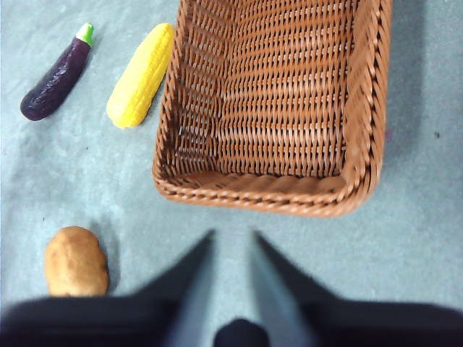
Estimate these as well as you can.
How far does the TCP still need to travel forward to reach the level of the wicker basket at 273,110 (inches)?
7.6in along the approach axis.
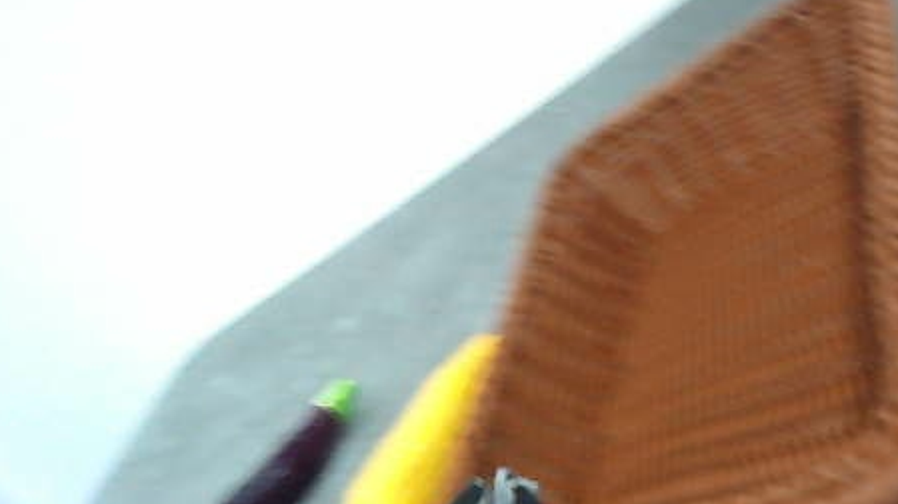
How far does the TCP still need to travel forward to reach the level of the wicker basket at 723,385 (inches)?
8.6in along the approach axis.
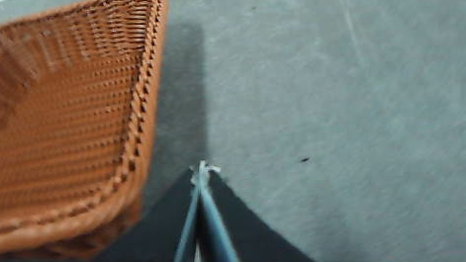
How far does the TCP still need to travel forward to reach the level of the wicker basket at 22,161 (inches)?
7.7in along the approach axis.
